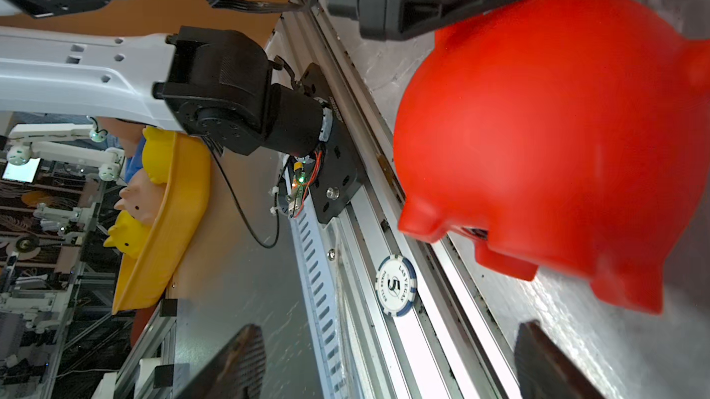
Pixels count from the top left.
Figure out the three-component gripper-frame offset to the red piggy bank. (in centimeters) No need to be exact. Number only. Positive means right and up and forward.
(5, 5, 3)
